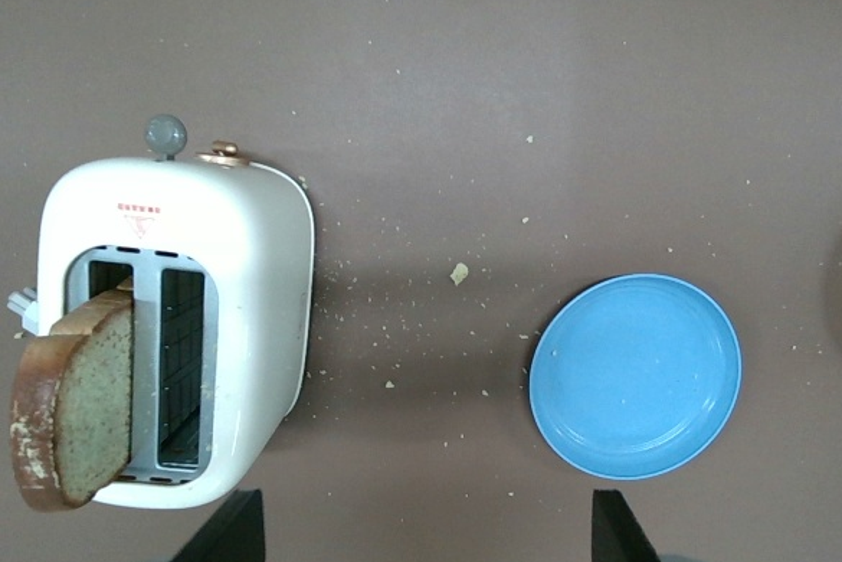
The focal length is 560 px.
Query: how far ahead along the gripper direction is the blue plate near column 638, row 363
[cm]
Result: 36.3 cm.
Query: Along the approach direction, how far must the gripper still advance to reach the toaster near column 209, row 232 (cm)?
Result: 16.7 cm.
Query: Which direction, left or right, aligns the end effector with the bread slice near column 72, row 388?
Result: Left.
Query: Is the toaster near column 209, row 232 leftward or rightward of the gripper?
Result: Left.
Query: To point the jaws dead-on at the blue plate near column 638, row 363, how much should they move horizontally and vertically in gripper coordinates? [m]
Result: Right 0.174 m / down 0.039 m.
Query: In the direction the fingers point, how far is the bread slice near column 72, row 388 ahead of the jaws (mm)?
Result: 115 mm.
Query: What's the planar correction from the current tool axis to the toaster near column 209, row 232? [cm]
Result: Left 13.9 cm / up 8.2 cm.
